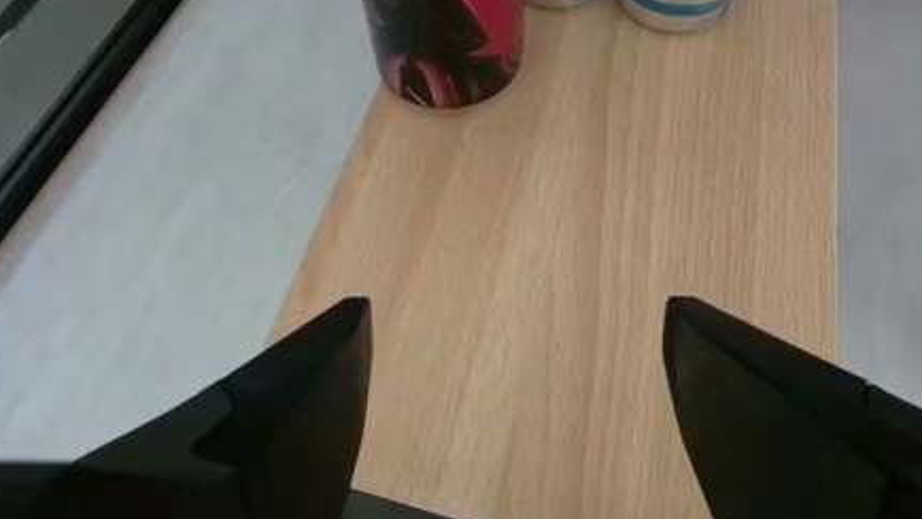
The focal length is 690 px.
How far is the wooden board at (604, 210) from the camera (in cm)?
26.5
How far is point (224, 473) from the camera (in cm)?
5.6
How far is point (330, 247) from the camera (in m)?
0.27
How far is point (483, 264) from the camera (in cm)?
25.8
